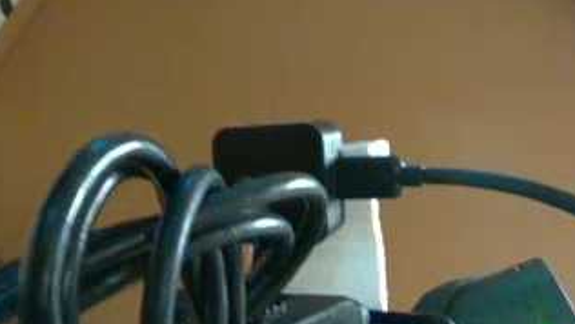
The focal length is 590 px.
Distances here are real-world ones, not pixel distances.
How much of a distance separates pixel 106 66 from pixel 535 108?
22.66 inches

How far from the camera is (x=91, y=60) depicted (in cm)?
84.4

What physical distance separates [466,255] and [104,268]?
2.405ft

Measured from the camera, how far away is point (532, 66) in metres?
0.754

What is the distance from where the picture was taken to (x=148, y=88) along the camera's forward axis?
2.732ft

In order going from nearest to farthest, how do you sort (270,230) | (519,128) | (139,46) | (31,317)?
(31,317) < (270,230) < (519,128) < (139,46)

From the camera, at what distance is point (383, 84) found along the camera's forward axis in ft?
2.575

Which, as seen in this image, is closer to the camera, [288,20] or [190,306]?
[190,306]

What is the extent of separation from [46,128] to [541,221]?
69.4 centimetres

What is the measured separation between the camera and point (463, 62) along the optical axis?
2.517 feet

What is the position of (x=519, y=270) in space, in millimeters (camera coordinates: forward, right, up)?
(259, 100, -47)

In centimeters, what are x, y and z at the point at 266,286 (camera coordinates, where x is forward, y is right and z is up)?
(15.5, -0.6, -3.3)

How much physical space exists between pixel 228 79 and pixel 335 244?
2.054 feet

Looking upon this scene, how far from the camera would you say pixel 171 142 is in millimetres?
831

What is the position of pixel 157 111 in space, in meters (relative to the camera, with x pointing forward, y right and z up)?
(0.832, -0.184, 0.070)

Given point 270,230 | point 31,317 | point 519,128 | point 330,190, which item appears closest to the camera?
point 31,317

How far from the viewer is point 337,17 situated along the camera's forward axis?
2.593 ft

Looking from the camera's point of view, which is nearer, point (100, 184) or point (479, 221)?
point (100, 184)

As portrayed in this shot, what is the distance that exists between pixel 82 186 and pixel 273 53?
72.9 cm

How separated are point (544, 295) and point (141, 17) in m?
0.711

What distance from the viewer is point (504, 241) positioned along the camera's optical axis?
768 mm

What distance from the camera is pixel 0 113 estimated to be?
867 millimetres

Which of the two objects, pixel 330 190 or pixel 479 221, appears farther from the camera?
pixel 479 221
